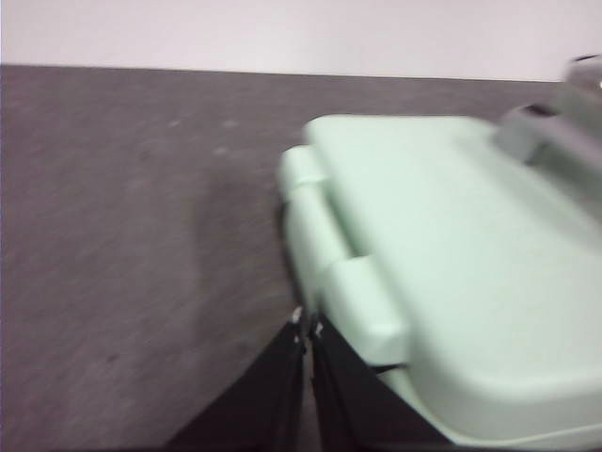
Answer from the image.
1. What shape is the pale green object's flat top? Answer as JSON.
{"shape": "rounded rectangle"}
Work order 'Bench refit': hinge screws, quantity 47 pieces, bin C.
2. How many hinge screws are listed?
The work order lists 47 pieces.
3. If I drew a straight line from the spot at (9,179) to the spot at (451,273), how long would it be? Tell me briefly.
It comes to 0.376 metres.
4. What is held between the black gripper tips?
Nothing visible
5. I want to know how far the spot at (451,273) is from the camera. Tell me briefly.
Roughly 0.201 metres.
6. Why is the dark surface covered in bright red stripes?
The dark surface has no red stripes; it is brownish-grey with small faint specks.
